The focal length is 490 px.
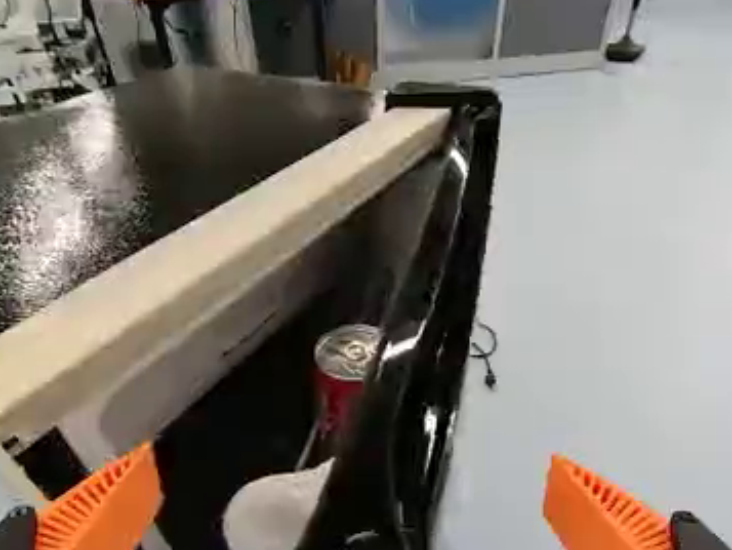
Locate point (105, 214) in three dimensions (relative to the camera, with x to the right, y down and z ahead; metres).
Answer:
(-0.166, -0.037, 0.318)

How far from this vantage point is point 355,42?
3512mm

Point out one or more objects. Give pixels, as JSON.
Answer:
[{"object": "red can", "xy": [341, 376]}, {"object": "ajar fridge door", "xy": [433, 339]}]

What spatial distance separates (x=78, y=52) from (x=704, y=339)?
2.919 m

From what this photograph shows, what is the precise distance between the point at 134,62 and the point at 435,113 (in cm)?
324.2

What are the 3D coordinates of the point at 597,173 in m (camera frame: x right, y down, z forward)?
(1.072, -0.454, 2.388)

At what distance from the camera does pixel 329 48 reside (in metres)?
3.315

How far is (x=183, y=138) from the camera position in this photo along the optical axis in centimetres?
43.5

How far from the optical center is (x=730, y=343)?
137.8 centimetres

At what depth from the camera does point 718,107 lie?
318.3 centimetres

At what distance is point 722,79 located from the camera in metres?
3.743

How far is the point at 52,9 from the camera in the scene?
8.080 ft

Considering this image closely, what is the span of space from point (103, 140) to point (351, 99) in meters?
0.231

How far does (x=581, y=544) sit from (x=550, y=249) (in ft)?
5.900

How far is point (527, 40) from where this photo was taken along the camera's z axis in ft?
12.413

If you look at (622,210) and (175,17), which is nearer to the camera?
(622,210)

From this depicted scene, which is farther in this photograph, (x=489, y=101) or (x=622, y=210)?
(x=622, y=210)

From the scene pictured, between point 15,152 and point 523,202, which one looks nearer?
point 15,152
